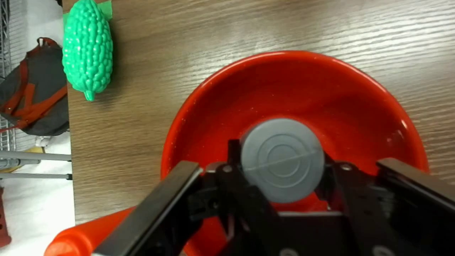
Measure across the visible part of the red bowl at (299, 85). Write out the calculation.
True size ~ 14.1 cm
Opposite edges: (176, 115), (404, 111)
Size in pixels = sqrt((404 - 176)**2 + (115 - 111)**2) = 228 px
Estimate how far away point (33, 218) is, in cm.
106.3
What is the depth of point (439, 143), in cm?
18.9
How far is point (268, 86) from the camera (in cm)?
19.0
